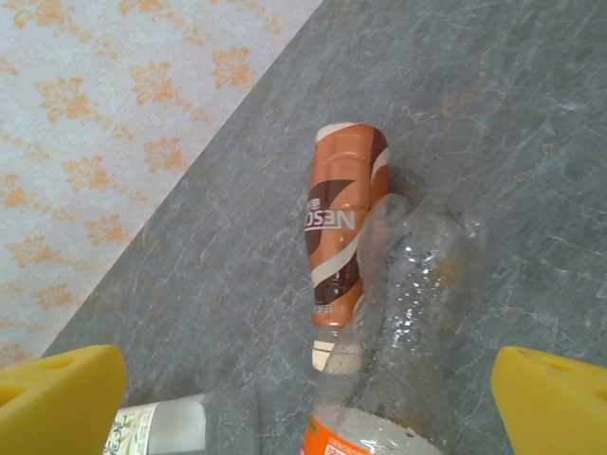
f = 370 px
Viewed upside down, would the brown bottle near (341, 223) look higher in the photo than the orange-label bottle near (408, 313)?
no
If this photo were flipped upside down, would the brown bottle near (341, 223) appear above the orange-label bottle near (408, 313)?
no
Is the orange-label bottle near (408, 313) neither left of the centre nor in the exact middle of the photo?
yes
